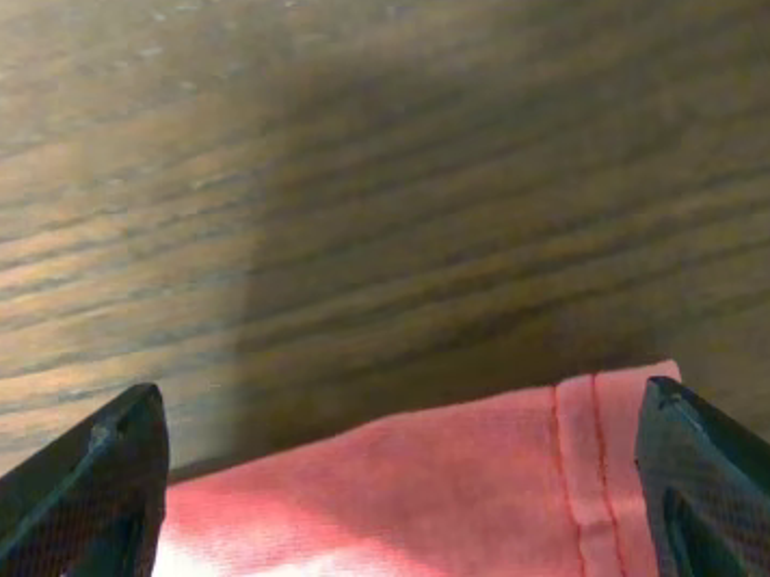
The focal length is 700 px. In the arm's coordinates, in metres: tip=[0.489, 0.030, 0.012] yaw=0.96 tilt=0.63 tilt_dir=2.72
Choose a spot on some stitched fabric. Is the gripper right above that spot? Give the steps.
Stitched fabric: pixel (479, 489)
Spot straight below the gripper: (413, 422)
Offset right in the picture ≈ 0.010 m
Offset up in the picture ≈ -0.010 m
Picture right, in the arm's axes = (cos(yaw), sin(yaw)) = (cos(0.96), sin(0.96)) = (0.574, 0.819)
Picture up, in the arm's axes = (-sin(yaw), cos(yaw)) = (-0.819, 0.574)
Move = offset right × picture right + offset up × picture up = 0.010 × (0.574, 0.819) + (-0.010) × (-0.819, 0.574) = (0.014, 0.002) m
Target = tip + move = (0.489, 0.030) + (0.014, 0.002) = (0.503, 0.032) m
Length of the move = √(0.014² + 0.002²) = 0.014 m
Lined up (within 0.02 m)? 0.014 < 0.02, so yes
